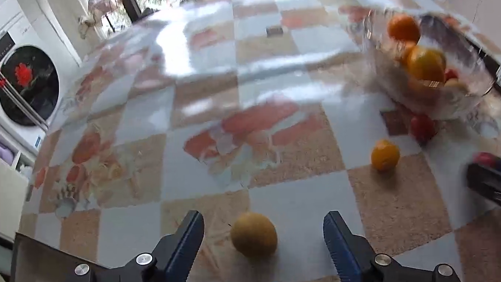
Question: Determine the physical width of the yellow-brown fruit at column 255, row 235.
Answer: about 25 mm

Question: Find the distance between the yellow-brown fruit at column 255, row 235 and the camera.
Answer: about 112 mm

